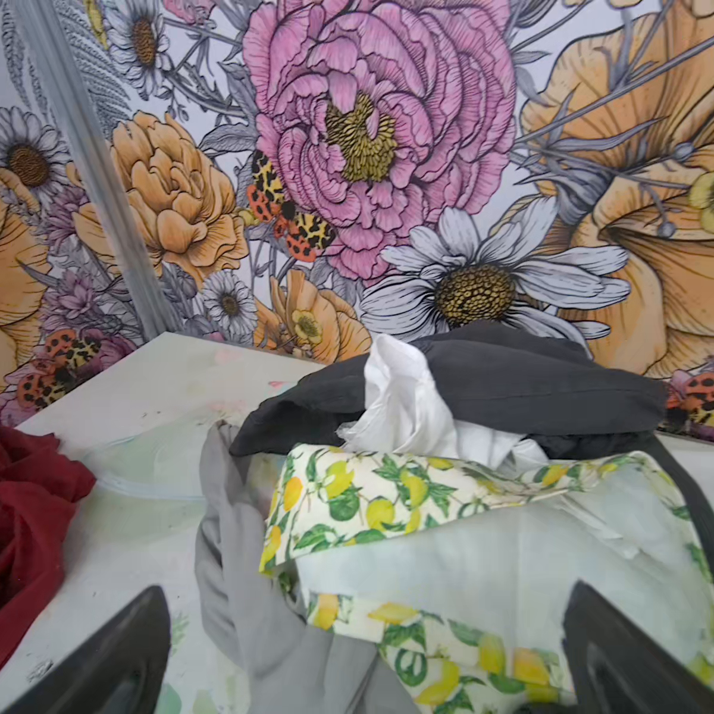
- Wrist camera up/down from the gripper's centerline toward the lemon-print cloth at (466,643): down
- hand move to the grey garment at (315,670) (mm; positive means right and down and forward): -31, +185, +88
- the dark charcoal garment at (517,382) left or right of hand: right
- lateral correction for the lemon-print cloth at (466,643): right
